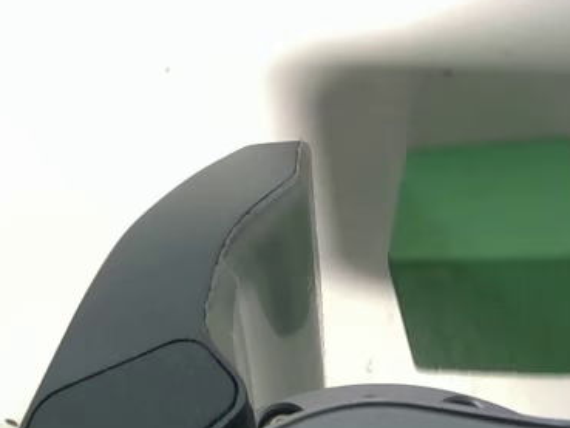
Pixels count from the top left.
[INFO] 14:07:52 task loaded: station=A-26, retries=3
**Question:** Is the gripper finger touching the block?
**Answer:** No, there's a gap between them.

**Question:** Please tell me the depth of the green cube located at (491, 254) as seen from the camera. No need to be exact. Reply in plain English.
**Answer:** 12cm.

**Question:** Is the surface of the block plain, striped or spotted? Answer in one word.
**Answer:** Plain

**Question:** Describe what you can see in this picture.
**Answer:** A green block sits on a bright white surface at the right, partly cut off by the edge of the photo. A dark grey gripper finger reaches up from the lower left, with more of the gripper along the bottom edge. Soft grey shadows fall on the surface around the block.

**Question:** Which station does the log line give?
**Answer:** Station A-26

